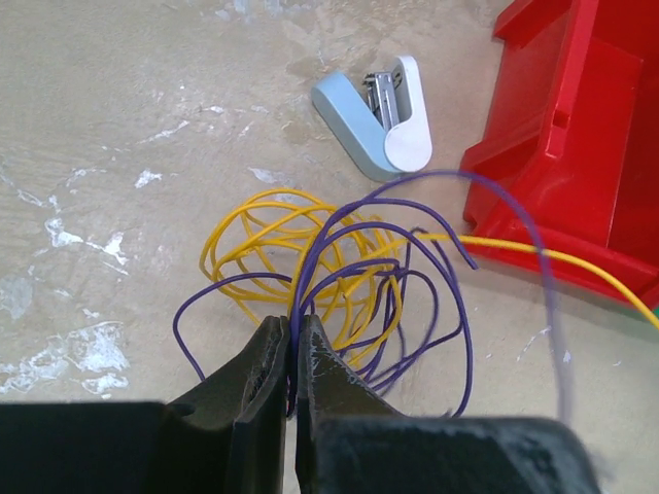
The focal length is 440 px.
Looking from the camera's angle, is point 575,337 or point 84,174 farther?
point 575,337

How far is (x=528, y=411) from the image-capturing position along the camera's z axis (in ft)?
0.86

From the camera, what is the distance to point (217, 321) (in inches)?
8.85

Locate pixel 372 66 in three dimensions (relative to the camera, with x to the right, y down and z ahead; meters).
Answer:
(0.024, -0.104, 0.256)

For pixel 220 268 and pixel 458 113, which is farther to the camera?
pixel 458 113

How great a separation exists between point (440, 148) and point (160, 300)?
177 mm

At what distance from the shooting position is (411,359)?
0.812 ft

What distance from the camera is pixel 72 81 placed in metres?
0.22

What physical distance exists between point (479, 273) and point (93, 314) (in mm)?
210

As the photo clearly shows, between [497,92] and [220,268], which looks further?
[497,92]

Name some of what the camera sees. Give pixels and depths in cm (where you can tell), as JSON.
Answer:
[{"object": "purple strand", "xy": [461, 309]}, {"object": "red bin", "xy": [545, 154], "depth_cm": 18.7}, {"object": "cables", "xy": [339, 268]}, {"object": "small stapler", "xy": [380, 112], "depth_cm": 23.6}]

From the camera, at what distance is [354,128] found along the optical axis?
0.23 m

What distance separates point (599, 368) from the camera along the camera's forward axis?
0.905 ft

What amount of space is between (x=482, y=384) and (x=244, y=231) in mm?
162

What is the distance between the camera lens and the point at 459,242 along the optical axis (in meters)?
0.23

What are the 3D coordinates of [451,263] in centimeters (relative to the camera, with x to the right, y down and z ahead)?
(7.0, 1.0, 25.8)

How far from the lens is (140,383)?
0.21m

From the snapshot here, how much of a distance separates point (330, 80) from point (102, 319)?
16.5 centimetres
